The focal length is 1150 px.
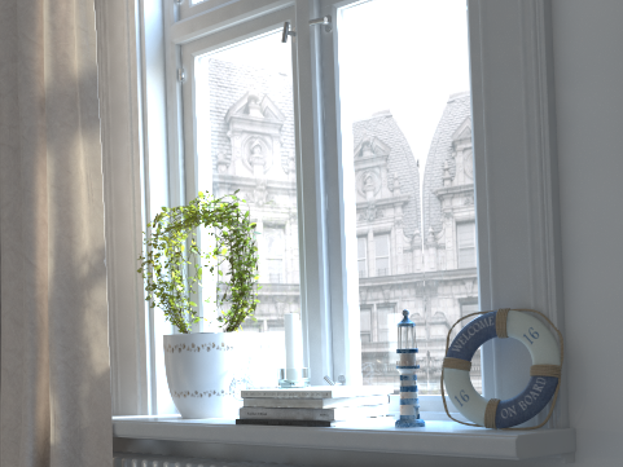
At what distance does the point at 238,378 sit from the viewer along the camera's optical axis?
267 cm

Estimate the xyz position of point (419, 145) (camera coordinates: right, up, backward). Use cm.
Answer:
(23, 19, -259)

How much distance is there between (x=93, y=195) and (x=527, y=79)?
116 centimetres

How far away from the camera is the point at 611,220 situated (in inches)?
83.2

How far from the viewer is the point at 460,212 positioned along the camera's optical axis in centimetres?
250

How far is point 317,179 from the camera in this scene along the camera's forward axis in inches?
107

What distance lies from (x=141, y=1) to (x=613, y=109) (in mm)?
1462

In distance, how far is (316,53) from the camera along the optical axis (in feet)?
9.06

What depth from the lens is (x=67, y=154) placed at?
2.94 metres

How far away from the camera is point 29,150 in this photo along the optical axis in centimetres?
297

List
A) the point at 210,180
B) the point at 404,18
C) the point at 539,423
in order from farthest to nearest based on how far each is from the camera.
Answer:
the point at 210,180 > the point at 404,18 > the point at 539,423

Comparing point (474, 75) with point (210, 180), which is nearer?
point (474, 75)

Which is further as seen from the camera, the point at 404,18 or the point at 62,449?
the point at 62,449

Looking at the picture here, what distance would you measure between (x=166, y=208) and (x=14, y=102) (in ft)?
1.84

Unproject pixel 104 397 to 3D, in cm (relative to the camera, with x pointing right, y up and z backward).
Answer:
(-52, -41, -283)

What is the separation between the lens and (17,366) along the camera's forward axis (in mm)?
3017

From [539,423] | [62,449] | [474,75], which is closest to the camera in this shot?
[539,423]

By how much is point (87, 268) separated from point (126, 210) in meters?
0.27

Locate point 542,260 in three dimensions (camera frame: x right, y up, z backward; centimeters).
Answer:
(42, -5, -218)

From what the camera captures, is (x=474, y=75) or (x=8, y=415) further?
(x=8, y=415)

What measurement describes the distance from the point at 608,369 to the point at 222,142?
1311 millimetres

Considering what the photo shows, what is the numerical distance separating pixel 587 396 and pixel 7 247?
64.6 inches

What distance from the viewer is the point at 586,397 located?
213 cm
